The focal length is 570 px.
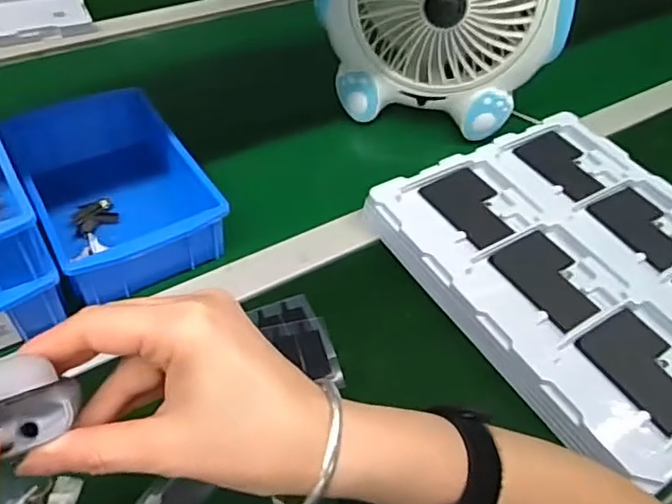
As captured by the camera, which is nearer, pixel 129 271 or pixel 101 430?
pixel 101 430

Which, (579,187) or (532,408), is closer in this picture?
(532,408)

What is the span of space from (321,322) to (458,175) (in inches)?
8.65

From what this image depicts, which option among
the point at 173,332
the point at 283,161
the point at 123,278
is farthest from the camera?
the point at 283,161

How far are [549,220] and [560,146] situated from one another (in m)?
0.143

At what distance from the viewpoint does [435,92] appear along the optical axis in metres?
0.637

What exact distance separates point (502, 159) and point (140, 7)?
1.757 feet

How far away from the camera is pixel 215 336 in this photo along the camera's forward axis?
0.217 m

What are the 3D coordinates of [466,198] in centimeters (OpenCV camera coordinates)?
(12.7, -5.2, 55.8)

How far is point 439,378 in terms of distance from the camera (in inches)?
18.30

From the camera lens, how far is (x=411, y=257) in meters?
0.504

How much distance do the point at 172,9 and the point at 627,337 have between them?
67.8 cm

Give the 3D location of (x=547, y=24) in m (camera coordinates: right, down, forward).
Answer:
(0.212, -0.228, 0.575)

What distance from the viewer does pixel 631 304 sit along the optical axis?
48.6 centimetres

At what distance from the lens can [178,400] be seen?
0.705 feet

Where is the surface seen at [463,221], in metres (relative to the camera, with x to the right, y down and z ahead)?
(0.118, -0.028, 0.533)

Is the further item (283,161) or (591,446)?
(283,161)

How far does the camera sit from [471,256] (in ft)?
1.644

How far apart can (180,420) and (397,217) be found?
0.337m

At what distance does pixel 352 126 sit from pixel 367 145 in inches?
1.11

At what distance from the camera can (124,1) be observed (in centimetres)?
78.8

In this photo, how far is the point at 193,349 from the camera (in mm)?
214

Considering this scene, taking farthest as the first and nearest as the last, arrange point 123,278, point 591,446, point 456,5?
1. point 456,5
2. point 123,278
3. point 591,446
